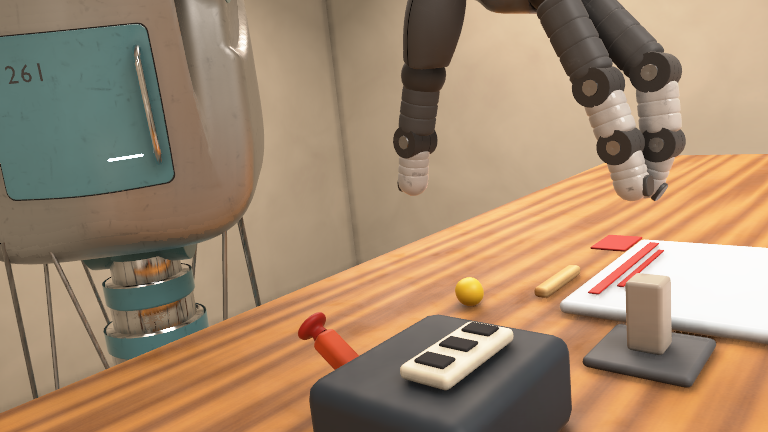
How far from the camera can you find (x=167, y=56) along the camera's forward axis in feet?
2.349

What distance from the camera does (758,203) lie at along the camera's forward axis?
0.828 metres

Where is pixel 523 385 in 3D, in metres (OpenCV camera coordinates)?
(0.069, 0.084, 0.302)

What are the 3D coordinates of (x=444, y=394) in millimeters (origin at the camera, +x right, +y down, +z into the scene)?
(29, 85, 291)

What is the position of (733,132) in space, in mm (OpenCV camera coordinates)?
(1228, -293, 2140)

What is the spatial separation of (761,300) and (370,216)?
9.491 ft

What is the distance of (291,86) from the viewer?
120.29 inches

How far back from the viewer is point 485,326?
1.113 feet

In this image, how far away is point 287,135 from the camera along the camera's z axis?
3.050 m

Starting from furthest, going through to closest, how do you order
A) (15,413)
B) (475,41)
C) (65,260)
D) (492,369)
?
(475,41) → (65,260) → (15,413) → (492,369)

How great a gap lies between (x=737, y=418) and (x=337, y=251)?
10.028 feet

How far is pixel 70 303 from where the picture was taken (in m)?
2.279

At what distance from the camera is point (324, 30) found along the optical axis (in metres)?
3.211

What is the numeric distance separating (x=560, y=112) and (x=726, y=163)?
4.588ft

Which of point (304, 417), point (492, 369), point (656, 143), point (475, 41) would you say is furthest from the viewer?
point (475, 41)

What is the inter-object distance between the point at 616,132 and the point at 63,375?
2.486m

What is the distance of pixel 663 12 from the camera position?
7.213ft

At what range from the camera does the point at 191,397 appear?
1.437ft

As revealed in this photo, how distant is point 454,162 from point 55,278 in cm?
175.3

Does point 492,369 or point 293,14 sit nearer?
point 492,369

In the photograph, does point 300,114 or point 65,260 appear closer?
point 65,260

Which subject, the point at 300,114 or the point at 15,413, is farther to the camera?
the point at 300,114

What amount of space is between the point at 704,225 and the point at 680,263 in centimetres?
20.5
